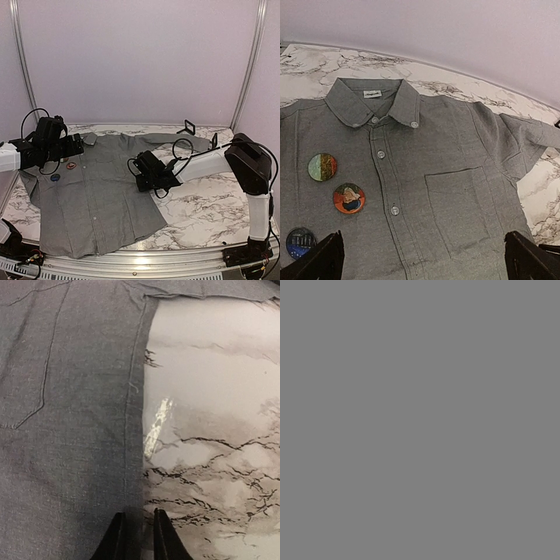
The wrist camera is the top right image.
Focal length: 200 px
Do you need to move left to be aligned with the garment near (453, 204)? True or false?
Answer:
False
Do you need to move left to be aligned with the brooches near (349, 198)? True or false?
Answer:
True
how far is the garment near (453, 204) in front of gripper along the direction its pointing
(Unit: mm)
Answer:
165 mm in the pointing direction.
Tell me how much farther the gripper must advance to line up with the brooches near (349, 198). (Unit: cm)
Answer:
13.6 cm ahead.
